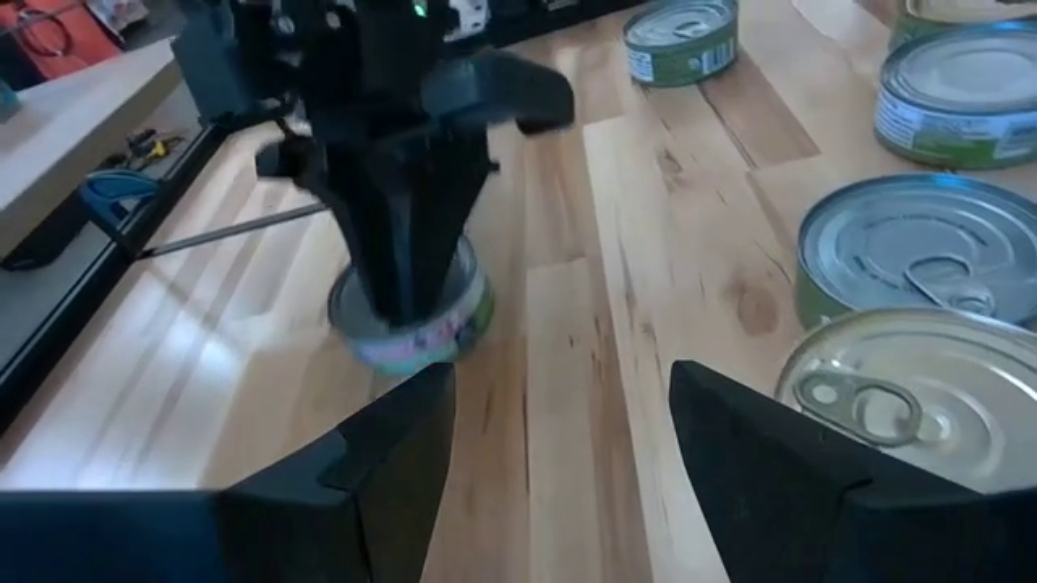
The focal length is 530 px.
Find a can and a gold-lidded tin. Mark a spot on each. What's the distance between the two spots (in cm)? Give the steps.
Can: at (682, 34), depth ≈ 37.9 cm
Gold-lidded tin: at (913, 378), depth ≈ 16.0 cm
Difference across the image ≈ 21.6 cm
Depth difference = 37.9 - 16.0 = 21.9 cm
Distance = √(difference across the image² + depth difference²) = √(21.6² + 21.9²) = 30.8 cm
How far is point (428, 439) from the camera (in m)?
0.083
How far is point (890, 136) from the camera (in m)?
0.278
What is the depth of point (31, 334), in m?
0.385
